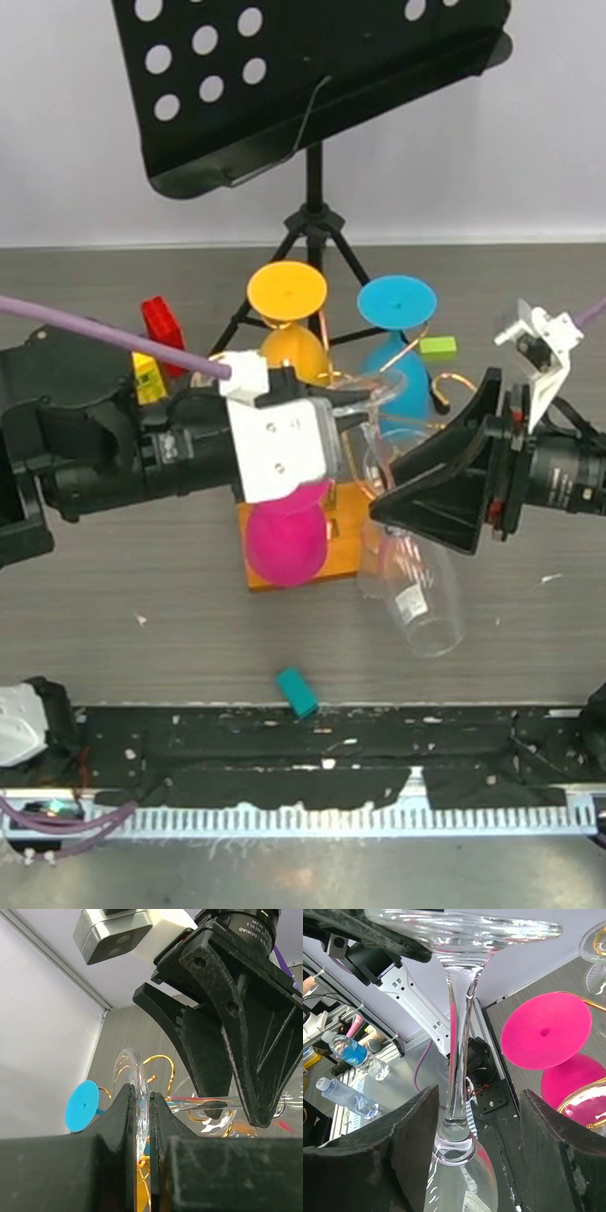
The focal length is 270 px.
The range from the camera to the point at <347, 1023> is one hundred thirty-three centimetres.
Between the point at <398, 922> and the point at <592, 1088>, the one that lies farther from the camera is the point at <592, 1088>.
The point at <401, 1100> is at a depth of eighty-one centimetres.
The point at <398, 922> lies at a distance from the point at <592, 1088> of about fifteen centimetres.
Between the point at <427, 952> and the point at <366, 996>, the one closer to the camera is the point at <427, 952>.
